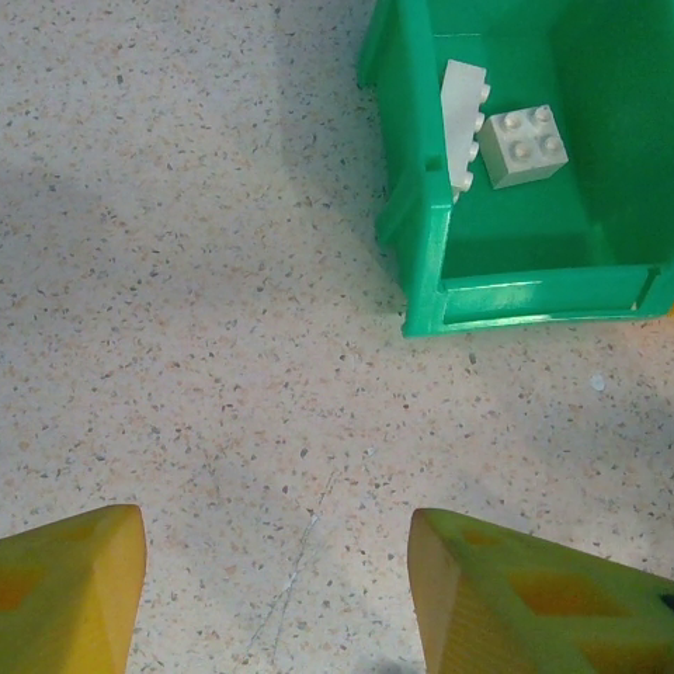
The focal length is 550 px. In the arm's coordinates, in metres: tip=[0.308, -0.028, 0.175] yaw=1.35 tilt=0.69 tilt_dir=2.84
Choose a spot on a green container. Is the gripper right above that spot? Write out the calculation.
Green container: pixel (603, 239)
Going straight down, the gripper lands at: (255, 485)
Error right in the image ~ 0.171 m
Error up in the image ~ 0.119 m
Image right, in the arm's axes = (cos(yaw), sin(yaw)) = (cos(1.35), sin(1.35)) = (0.219, 0.976)
Image up, in the arm's axes = (-sin(yaw), cos(yaw)) = (-0.976, 0.219)
Move = error right * image right + error up * image up = 0.171 * (0.219, 0.976) + 0.119 * (-0.976, 0.219) = (-0.079, 0.193) m
Goal = tip + move = (0.308, -0.028) + (-0.079, 0.193) = (0.229, 0.165) m
Length of the move = sqrt((-0.079)**2 + 0.193**2) = 0.209 m
Lined up (within 0.02 m)? 0.209 >= 0.02, so no
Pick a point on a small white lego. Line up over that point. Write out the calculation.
Small white lego: pixel (523, 146)
Going straight down, the gripper lands at: (255, 485)
Error right in the image ~ 0.129 m
Error up in the image ~ 0.162 m
Image right, in the arm's axes = (cos(yaw), sin(yaw)) = (cos(1.35), sin(1.35)) = (0.219, 0.976)
Image up, in the arm's axes = (-sin(yaw), cos(yaw)) = (-0.976, 0.219)
Move = error right * image right + error up * image up = 0.129 * (0.219, 0.976) + 0.162 * (-0.976, 0.219) = (-0.130, 0.161) m
Goal = tip + move = (0.308, -0.028) + (-0.130, 0.161) = (0.178, 0.133) m
Length of the move = sqrt((-0.130)**2 + 0.161**2) = 0.207 m
Lined up already (within 0.02 m)? 0.207 >= 0.02, so no
